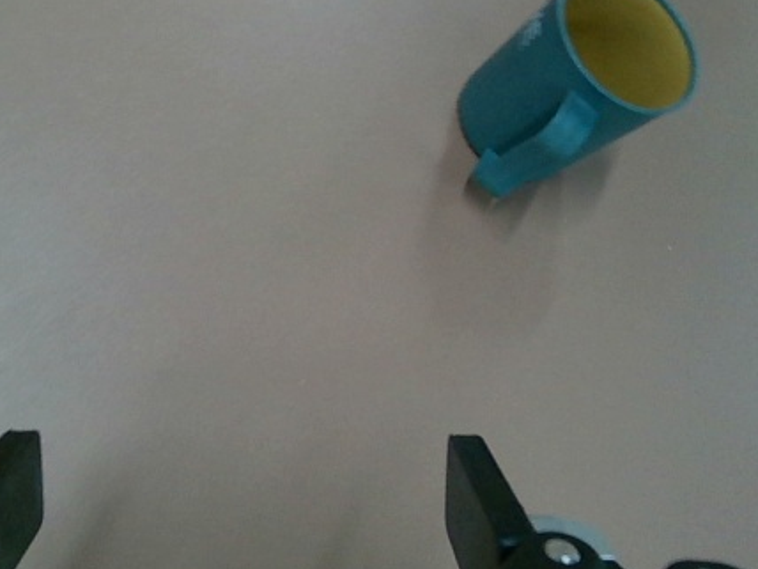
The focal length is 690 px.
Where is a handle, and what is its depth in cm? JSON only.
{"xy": [544, 153], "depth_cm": 31.3}
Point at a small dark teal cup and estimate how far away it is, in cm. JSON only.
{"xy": [604, 61], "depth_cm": 36.6}
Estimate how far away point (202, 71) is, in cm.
35.4
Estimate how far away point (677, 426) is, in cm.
36.5
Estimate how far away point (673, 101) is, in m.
0.323
